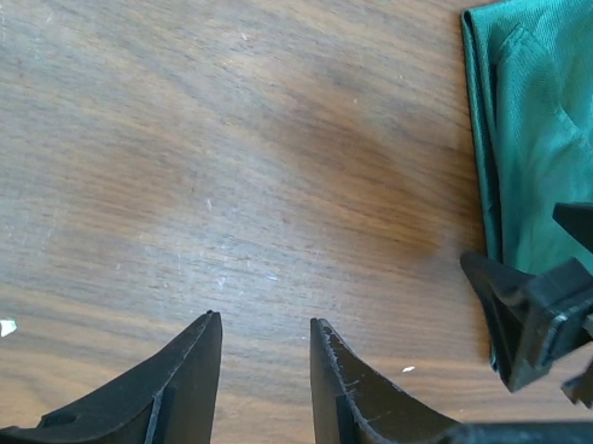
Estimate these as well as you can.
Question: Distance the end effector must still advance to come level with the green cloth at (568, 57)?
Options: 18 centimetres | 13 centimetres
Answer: 18 centimetres

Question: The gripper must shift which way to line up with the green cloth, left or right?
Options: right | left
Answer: right

